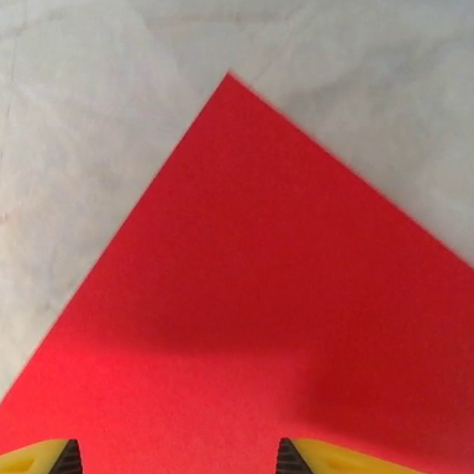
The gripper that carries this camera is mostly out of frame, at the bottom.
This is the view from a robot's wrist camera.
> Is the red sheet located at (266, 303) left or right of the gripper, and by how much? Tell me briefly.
Roughly 0.7 inches to the right.
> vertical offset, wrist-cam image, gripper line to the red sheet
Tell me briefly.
I'd say 0.9 inches up.
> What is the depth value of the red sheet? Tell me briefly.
That's 4.0 inches.
